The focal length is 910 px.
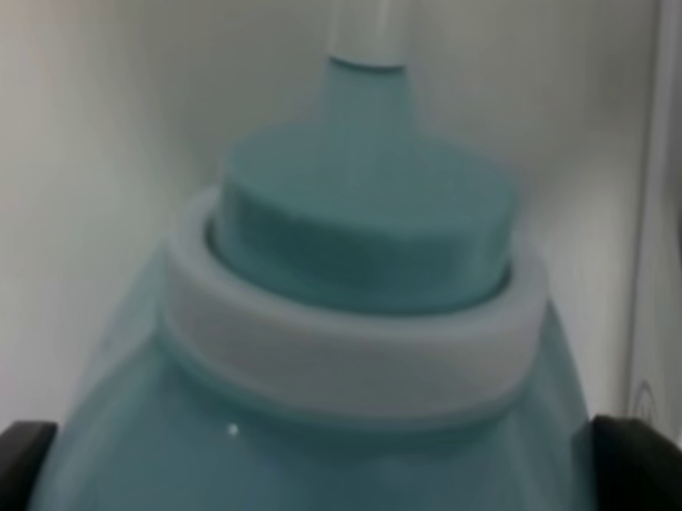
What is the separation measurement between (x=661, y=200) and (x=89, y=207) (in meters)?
0.109

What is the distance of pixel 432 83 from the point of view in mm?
169

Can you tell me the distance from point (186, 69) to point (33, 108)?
32mm

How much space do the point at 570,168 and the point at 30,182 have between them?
4.14 inches

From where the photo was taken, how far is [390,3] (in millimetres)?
166

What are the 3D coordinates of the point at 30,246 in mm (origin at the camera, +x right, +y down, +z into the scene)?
(-64, -2, 186)

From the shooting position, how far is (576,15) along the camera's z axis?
163mm

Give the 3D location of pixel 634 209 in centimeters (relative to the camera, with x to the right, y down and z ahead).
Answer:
(5.3, -0.8, 16.9)

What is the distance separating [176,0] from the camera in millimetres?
171

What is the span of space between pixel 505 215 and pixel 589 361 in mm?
33

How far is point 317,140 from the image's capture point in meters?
0.174

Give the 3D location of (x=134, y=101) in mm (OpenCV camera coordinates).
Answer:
(-40, -30, 176)

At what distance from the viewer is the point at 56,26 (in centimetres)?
17.5

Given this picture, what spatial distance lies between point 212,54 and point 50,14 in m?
0.032

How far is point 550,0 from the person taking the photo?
16.3cm

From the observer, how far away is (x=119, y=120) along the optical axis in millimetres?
178

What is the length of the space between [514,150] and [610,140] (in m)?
0.017

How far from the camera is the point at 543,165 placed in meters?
0.170
